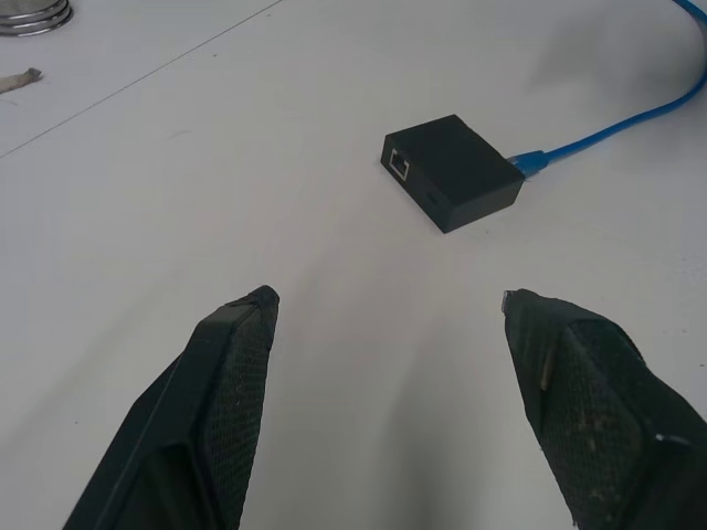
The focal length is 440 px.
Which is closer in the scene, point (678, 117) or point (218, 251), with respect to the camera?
point (218, 251)

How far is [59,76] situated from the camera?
264mm

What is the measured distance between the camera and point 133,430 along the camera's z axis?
0.202ft

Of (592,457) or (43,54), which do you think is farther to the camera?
(43,54)

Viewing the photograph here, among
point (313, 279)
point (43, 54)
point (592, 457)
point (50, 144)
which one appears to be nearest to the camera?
point (592, 457)

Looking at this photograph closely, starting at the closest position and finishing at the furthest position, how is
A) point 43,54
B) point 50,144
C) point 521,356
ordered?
point 521,356 → point 50,144 → point 43,54

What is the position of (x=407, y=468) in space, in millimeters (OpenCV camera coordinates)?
(17, 64, 139)

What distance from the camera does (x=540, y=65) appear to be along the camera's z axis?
292 mm

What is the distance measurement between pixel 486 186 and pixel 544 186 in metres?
0.05

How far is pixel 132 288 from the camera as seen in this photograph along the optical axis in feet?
0.57

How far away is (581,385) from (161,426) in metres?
0.06

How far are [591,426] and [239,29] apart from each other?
1.078 ft

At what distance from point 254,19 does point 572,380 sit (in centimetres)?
33.3

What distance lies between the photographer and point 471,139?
8.54 inches

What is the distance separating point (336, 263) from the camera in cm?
18.8

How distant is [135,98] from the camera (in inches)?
9.97

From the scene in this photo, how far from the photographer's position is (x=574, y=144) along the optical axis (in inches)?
9.51

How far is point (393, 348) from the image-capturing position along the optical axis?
0.16 metres

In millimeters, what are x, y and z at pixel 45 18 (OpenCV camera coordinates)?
(-209, -170, 293)

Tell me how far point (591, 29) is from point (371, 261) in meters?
0.28

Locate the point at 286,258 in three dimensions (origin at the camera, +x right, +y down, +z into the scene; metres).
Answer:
(-0.028, -0.004, 0.188)
